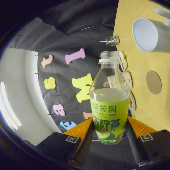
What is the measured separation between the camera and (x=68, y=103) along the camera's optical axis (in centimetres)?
97.3

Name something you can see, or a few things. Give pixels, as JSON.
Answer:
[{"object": "small glass bottle", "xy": [112, 40]}, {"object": "round brown coaster", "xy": [153, 82]}, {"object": "clear plastic bottle", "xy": [109, 99]}, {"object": "white cup", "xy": [160, 35]}]

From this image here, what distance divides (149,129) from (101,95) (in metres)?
0.085

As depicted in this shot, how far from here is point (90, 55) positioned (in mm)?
792

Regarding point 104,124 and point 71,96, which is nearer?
point 104,124

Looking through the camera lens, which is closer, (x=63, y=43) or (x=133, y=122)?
(x=133, y=122)

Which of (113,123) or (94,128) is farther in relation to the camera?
(94,128)

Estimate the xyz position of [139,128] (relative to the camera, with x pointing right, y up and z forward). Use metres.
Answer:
(0.064, -0.068, 0.064)

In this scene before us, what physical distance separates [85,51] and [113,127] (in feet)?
2.899

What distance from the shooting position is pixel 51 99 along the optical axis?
1.071 meters

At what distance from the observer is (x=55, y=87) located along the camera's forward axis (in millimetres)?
999

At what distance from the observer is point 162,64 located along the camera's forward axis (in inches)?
4.68

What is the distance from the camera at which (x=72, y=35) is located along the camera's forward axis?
826 mm

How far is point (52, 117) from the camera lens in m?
1.123

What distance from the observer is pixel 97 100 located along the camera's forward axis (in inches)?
3.42

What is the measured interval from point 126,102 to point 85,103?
33.17 inches

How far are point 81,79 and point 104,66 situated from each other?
2.541 ft

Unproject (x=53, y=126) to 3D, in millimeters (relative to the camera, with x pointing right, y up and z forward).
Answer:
(-728, -896, 1199)
